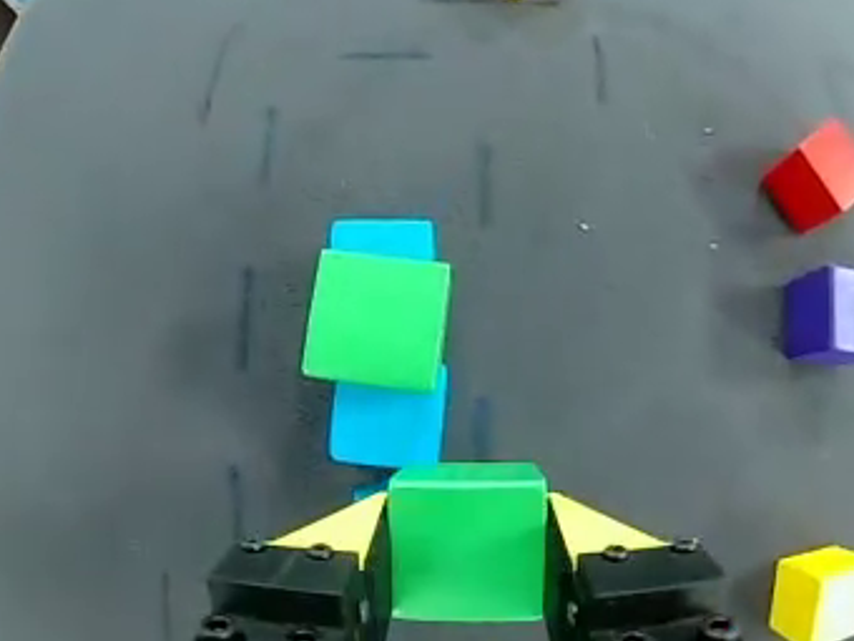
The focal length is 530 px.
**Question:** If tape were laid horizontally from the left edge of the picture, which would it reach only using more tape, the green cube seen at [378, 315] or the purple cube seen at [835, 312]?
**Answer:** the purple cube

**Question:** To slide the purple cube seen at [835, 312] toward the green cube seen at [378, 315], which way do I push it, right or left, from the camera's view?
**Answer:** left

